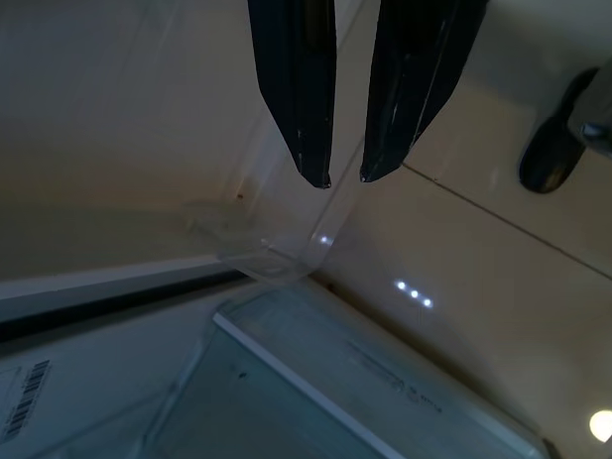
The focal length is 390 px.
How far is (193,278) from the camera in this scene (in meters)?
0.423

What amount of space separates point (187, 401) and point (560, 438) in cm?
55.4

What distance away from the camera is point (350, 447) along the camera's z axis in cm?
41.4

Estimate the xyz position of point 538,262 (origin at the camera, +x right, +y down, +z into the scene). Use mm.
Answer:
(355, 50, 594)

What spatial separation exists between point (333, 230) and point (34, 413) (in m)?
0.484

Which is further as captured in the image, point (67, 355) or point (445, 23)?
point (67, 355)

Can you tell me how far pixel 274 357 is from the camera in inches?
16.63

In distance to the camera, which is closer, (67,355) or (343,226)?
(67,355)

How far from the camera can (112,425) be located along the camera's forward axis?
1.291ft

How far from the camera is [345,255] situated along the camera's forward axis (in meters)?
0.683

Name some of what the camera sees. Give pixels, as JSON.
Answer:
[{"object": "fridge door shelf", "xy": [278, 254]}]

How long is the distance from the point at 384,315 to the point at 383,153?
0.612 m

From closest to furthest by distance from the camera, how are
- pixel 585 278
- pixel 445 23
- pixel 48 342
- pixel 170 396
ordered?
pixel 445 23, pixel 48 342, pixel 170 396, pixel 585 278

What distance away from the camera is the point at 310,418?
42.4 centimetres

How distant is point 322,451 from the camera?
1.404ft

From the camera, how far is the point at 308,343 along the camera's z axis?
1.611ft

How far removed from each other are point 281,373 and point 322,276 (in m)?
0.291

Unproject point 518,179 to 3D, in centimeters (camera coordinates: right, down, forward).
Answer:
(32.3, -7.5, 59.3)
